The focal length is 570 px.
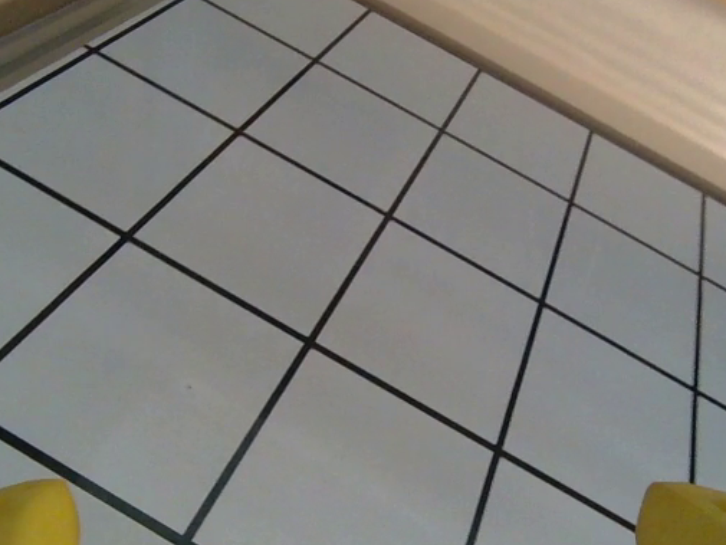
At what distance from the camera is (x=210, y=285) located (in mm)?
265

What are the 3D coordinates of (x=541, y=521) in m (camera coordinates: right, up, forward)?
(0.078, -0.108, 0.243)

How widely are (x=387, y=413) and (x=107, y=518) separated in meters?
0.120

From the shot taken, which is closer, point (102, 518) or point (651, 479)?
point (102, 518)

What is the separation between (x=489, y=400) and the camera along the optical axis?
10.77 inches

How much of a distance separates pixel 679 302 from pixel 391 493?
0.791 ft

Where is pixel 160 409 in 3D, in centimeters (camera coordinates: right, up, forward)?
(-8.1, -5.5, 22.2)

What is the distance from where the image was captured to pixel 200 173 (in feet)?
1.002

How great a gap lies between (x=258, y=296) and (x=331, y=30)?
0.251 meters

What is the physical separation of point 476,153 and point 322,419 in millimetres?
229

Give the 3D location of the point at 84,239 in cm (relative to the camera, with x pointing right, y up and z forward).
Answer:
(-12.8, 1.5, 25.8)

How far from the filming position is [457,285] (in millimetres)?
313

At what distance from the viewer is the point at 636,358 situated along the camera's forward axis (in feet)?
1.052

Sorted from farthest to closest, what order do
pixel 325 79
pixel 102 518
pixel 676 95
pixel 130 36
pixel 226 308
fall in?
pixel 676 95 → pixel 325 79 → pixel 130 36 → pixel 226 308 → pixel 102 518

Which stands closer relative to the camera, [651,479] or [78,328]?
[78,328]

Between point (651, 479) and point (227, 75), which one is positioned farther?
point (227, 75)

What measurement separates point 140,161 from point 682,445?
1.046ft

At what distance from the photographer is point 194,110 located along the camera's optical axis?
0.334 m

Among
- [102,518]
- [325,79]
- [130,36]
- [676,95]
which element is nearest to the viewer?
[102,518]

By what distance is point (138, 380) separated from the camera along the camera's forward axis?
0.744 feet

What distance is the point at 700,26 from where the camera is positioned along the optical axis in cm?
41.4

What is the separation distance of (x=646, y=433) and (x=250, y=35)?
1.141 feet

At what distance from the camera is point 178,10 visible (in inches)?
15.29
